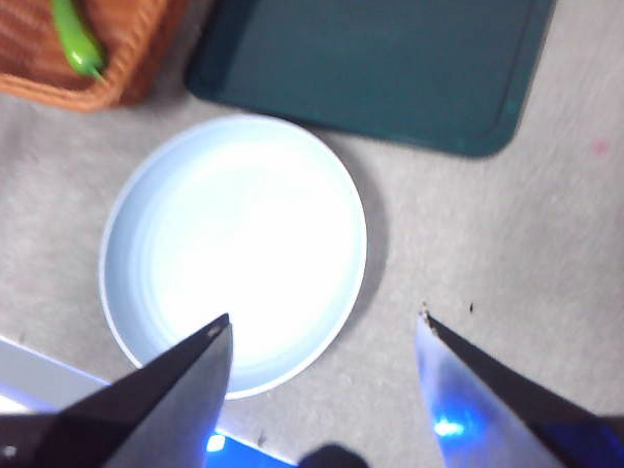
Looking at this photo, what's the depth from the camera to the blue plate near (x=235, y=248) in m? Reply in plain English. Maybe 0.35 m.
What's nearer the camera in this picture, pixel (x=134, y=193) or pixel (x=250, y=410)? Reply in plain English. Pixel (x=250, y=410) is nearer the lens.
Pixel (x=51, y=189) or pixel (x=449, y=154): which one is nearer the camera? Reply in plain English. Pixel (x=449, y=154), by the look of it.
